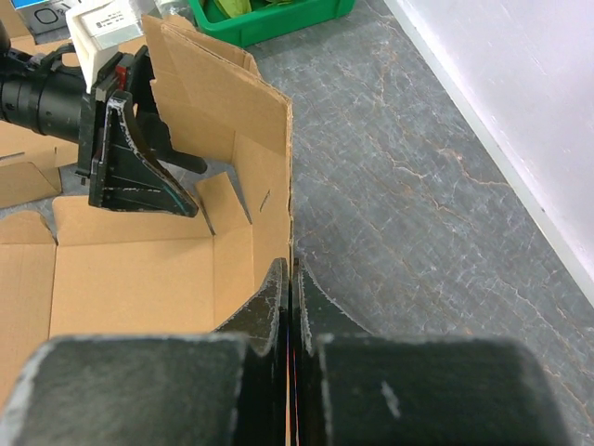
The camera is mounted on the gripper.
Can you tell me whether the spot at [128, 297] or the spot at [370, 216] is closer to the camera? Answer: the spot at [128, 297]
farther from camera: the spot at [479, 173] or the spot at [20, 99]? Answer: the spot at [479, 173]
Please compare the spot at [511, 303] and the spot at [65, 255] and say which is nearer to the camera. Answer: the spot at [65, 255]
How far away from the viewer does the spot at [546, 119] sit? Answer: 44.4 centimetres
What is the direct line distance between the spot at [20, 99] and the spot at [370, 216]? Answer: 36.7 centimetres
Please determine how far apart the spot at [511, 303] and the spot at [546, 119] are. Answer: 23.2 centimetres
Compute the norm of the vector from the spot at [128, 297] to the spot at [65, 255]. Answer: 8.7 centimetres
